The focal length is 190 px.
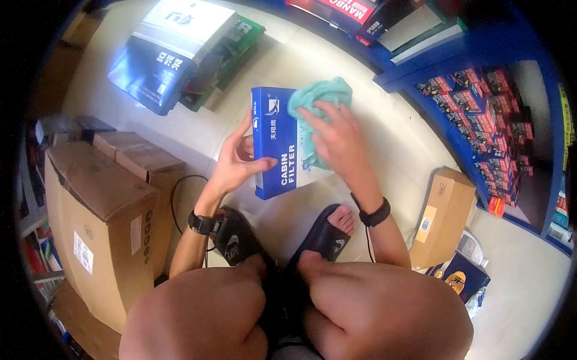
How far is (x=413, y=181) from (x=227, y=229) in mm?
638

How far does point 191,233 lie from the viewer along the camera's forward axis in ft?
0.962

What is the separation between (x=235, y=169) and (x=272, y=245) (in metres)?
0.326

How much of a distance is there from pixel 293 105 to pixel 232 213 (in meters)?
0.353

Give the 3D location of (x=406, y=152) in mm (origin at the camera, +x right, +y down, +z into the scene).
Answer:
(362, -119, 539)

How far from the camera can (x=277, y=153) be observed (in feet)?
1.095

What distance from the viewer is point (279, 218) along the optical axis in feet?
1.750

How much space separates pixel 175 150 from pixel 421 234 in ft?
2.842

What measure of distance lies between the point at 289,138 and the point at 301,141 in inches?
1.14

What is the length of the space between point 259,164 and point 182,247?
22.3 cm

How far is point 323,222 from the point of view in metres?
0.514

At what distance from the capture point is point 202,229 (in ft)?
1.003

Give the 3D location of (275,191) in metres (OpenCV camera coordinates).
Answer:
(-0.046, 0.009, 0.364)

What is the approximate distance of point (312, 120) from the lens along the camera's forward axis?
0.289m

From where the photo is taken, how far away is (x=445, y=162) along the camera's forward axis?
0.560 m

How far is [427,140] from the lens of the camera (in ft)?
1.733

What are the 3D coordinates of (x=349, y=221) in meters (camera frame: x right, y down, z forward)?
(0.147, 0.098, 0.518)

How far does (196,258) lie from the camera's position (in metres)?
0.314
